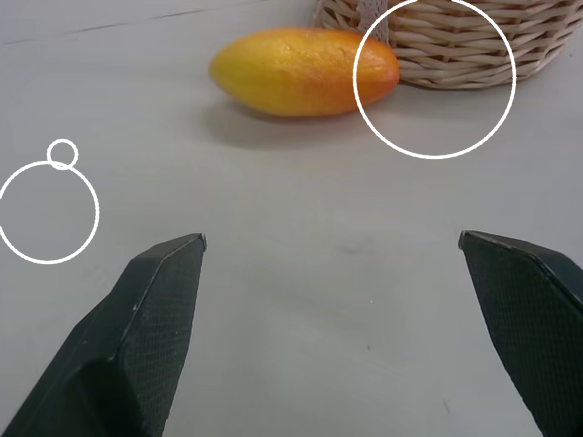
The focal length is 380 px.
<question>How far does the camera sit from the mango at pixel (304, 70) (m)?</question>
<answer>0.205 m</answer>
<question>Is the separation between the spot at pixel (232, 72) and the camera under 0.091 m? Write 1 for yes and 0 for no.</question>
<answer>0</answer>
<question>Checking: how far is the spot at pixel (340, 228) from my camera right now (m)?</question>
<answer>0.175 m</answer>
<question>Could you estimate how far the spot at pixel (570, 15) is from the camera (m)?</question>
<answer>0.215 m</answer>
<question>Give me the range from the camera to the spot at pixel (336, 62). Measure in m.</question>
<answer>0.206 m</answer>
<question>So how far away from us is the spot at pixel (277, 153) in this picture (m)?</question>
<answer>0.208 m</answer>
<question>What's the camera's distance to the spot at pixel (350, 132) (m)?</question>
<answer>0.217 m</answer>
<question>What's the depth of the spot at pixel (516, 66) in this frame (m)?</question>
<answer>0.239 m</answer>
